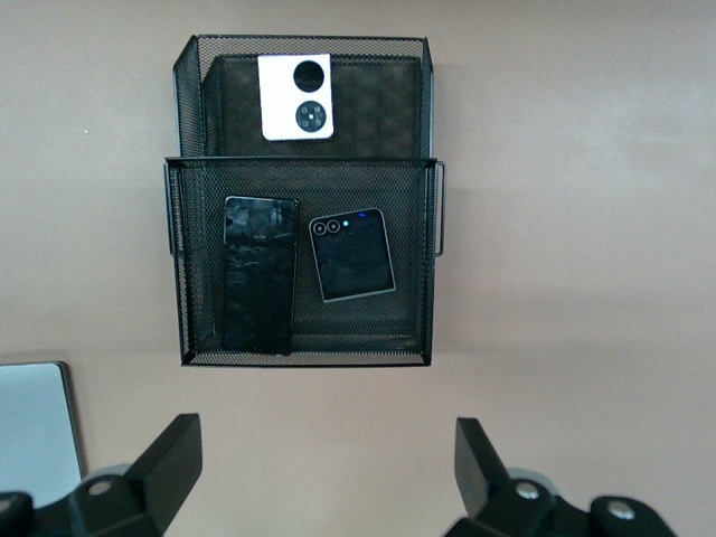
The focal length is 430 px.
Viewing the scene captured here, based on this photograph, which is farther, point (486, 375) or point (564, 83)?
point (486, 375)

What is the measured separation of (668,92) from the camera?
0.531 m

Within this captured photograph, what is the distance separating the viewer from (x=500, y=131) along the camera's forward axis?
537 mm

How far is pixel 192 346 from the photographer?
0.440m

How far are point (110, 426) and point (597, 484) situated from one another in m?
0.696

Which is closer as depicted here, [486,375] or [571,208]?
[571,208]

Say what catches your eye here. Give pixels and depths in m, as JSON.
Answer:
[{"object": "tray", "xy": [303, 348], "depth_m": 0.448}, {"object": "slim phone", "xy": [260, 272], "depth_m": 0.422}]

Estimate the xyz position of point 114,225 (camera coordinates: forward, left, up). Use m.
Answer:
(0.549, 0.314, 0.057)

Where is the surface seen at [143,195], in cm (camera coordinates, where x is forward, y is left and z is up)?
(54.3, 27.4, 9.5)

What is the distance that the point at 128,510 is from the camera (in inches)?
3.89

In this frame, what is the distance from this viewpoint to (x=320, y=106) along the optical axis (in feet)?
1.475

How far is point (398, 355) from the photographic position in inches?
17.46

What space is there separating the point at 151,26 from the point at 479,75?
15.67 inches

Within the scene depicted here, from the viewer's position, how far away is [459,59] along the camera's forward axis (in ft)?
1.713

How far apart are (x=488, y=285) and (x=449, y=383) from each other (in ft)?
0.470

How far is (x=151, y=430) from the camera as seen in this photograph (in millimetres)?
596

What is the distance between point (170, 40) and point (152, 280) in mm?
295

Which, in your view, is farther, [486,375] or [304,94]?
[486,375]
